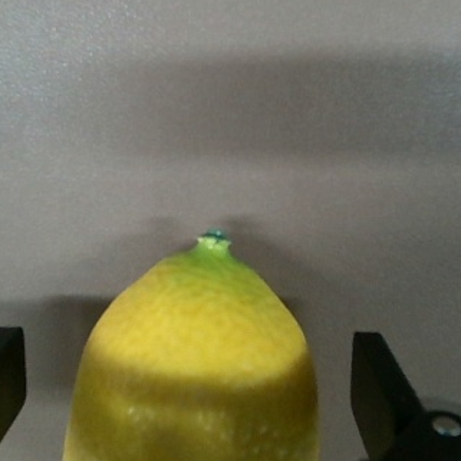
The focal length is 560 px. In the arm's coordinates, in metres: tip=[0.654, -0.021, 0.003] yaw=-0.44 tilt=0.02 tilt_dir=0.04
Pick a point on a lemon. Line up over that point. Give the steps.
Lemon: pixel (196, 394)
Going straight down, the gripper lands at: (189, 358)
Offset right in the image ~ 0.004 m
Offset up in the image ~ 0.015 m (as if seen from straight overhead; perspective puts the point's pixel below the landing spot)
Image right, in the arm's axes = (cos(yaw), sin(yaw)) = (cos(-0.44), sin(-0.44)) = (0.905, -0.426)
Image up, in the arm's axes = (-sin(yaw), cos(yaw)) = (0.426, 0.905)
Move = offset right * image right + offset up * image up = 0.004 * (0.905, -0.426) + 0.015 * (0.426, 0.905) = (0.010, 0.012) m
Goal = tip + move = (0.654, -0.021) + (0.010, 0.012) = (0.664, -0.009) m
Distance to move = sqrt(0.010**2 + 0.012**2) = 0.016 m
Lined up before moving (within 0.02 m)? 0.016 < 0.02, so yes
